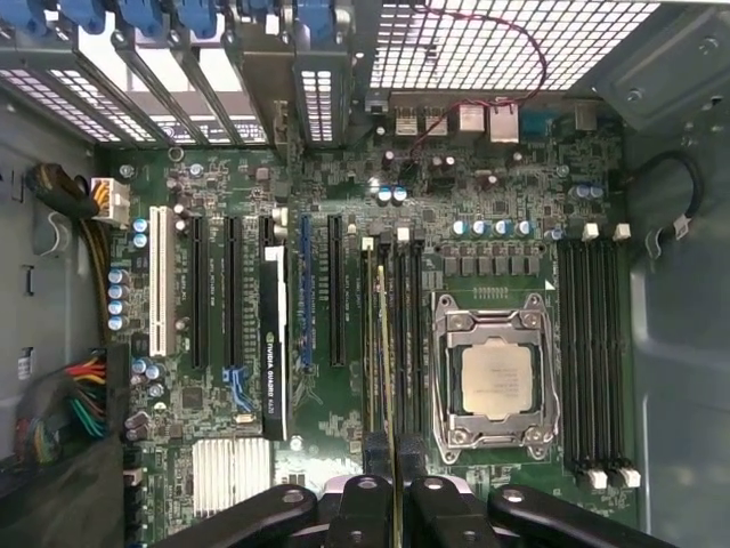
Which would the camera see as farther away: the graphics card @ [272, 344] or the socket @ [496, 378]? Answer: Looking at the graphics card @ [272, 344] and the socket @ [496, 378], the one further back is the socket.
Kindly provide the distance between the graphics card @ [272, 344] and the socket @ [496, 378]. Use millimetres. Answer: A straight line from the graphics card @ [272, 344] to the socket @ [496, 378] would be 142 mm long.
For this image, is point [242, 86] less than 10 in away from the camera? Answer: Yes
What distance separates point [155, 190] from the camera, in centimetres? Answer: The distance from the camera to point [155, 190] is 27.1 cm.
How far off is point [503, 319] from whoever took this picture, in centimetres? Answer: Seen from the camera, point [503, 319] lies at a depth of 27.6 cm.
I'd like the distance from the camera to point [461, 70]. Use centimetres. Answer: In camera coordinates, point [461, 70] has a depth of 22.4 cm.
